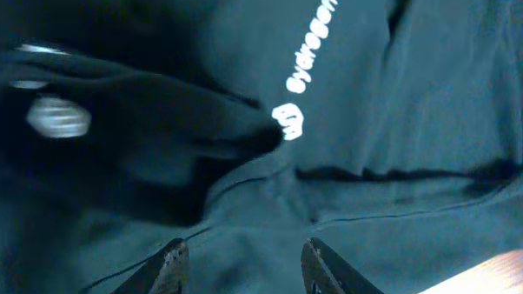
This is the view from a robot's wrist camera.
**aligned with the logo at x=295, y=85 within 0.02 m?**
Nope.

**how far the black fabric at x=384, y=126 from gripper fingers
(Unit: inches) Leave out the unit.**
7.6

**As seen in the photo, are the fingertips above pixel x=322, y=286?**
Yep.

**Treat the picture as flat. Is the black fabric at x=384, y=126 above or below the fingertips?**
Above.

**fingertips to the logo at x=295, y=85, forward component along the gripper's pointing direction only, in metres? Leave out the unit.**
0.119

